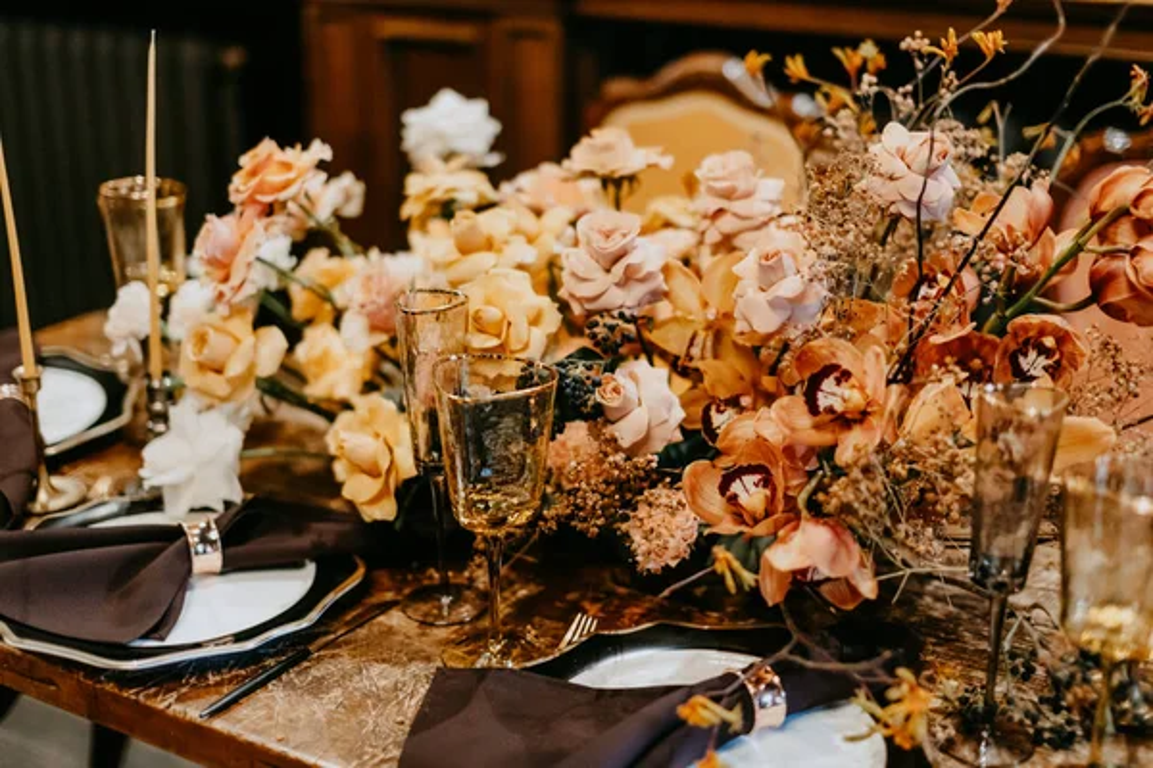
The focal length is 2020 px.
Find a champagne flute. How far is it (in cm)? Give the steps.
Position in the image: (419, 354)
Edges: (423, 288), (442, 623)
Size in pixels = √((442 − 423)² + (623 − 288)²) = 336 px
Physical size ≈ 21.9 cm
Distance = focal length × physical size ÷ size in pixels = 2020 × 21.9 ÷ 336 = 131.7 cm
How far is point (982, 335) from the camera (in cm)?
129.6
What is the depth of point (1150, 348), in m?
1.308
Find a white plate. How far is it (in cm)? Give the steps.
Position in the image: (227, 596)
Edges: (97, 525), (298, 601)
Size in pixels = √((298 − 97)² + (601 − 525)²) = 215 px
Physical size ≈ 14.4 cm
Distance = focal length × physical size ÷ size in pixels = 2020 × 14.4 ÷ 215 = 135.3 cm
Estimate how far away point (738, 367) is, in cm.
134.7
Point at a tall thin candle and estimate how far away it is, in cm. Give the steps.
Position in the image: (152, 225)
Edges: (152, 33), (152, 379)
Size in pixels = 379 − 33 = 346 px
Physical size ≈ 24.6 cm
Distance = focal length × physical size ÷ size in pixels = 2020 × 24.6 ÷ 346 = 143.6 cm
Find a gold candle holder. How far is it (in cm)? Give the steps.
Position in the image: (47, 482)
Edges: (22, 365), (60, 511)
Size in pixels = √((60 − 22)² + (511 − 365)²) = 151 px
Physical size ≈ 11.1 cm
Distance = focal length × physical size ÷ size in pixels = 2020 × 11.1 ÷ 151 = 148.5 cm
